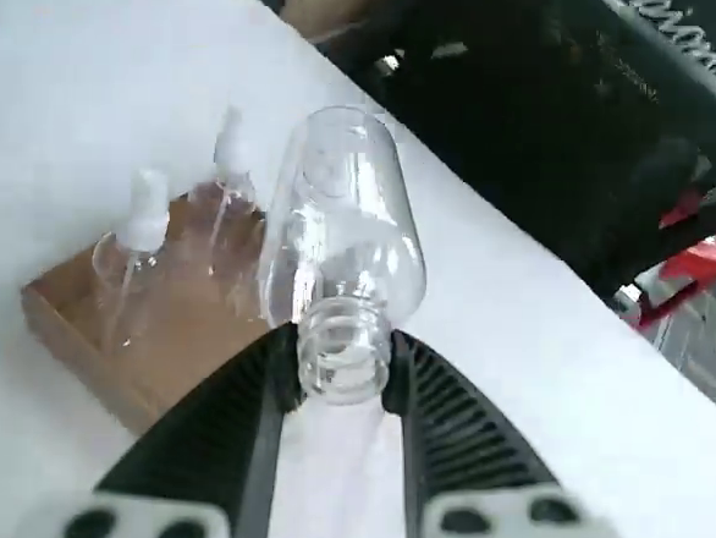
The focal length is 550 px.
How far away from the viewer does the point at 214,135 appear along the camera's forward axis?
18.54 inches

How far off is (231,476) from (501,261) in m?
0.452

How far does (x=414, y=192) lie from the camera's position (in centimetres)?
51.7

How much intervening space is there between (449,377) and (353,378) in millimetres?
24

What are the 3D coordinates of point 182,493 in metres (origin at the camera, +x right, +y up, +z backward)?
(-0.025, -0.032, -0.081)

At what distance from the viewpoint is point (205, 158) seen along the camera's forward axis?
45.5 cm

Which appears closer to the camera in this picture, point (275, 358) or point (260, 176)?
point (275, 358)

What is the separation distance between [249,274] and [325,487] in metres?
0.155

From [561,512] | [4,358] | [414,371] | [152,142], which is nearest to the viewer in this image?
[561,512]

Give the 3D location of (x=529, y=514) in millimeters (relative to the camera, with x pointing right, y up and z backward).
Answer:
(24, -34, -78)

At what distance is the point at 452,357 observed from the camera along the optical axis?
436 mm

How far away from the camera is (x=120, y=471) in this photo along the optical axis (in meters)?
0.085

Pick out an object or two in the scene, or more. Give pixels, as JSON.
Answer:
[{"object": "clear bottle", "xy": [342, 219]}]

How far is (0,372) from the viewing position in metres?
0.323

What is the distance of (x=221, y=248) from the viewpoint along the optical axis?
395 millimetres

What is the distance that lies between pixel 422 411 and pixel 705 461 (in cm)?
47.7

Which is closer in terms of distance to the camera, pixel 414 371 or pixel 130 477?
pixel 130 477

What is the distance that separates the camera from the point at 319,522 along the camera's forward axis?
1.125 feet
